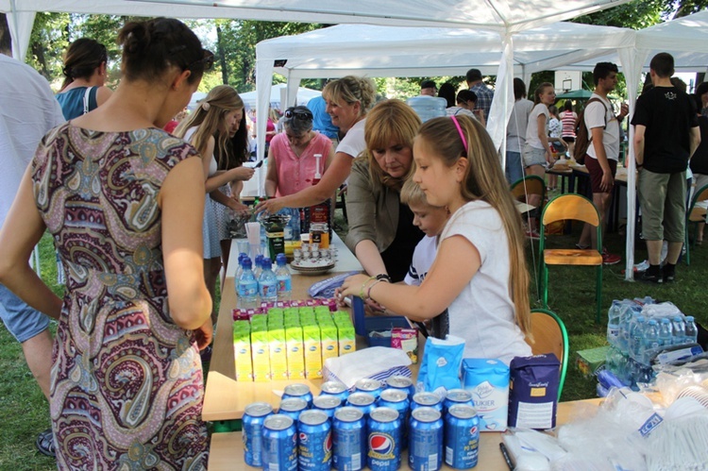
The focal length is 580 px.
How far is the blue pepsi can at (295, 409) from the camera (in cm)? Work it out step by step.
Opposite edges: (281, 400), (301, 412)
True span ~ 5.6 cm
Span in the image = sqrt((301 - 281)**2 + (412 - 400)**2) = 23 px
Depth = focal length * true span / span in the image = 580 * 5.6 / 23 = 141.2 cm
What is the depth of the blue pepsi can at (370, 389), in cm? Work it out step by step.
Opposite edges: (356, 382), (382, 391)
True span ~ 7.0 cm
Span in the image = sqrt((382 - 356)**2 + (391 - 382)**2) = 28 px
Depth = focal length * true span / span in the image = 580 * 7.0 / 28 = 145.0 cm
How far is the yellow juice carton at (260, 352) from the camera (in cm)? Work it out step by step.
Opposite edges: (258, 314), (261, 381)
True span ~ 20.8 cm
Span in the image = sqrt((261 - 258)**2 + (381 - 314)**2) = 67 px
Depth = focal length * true span / span in the image = 580 * 20.8 / 67 = 180.1 cm
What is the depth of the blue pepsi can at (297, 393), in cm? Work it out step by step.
Opposite edges: (283, 388), (313, 398)
True span ~ 7.7 cm
Span in the image = sqrt((313 - 283)**2 + (398 - 388)**2) = 32 px
Depth = focal length * true span / span in the image = 580 * 7.7 / 32 = 139.6 cm
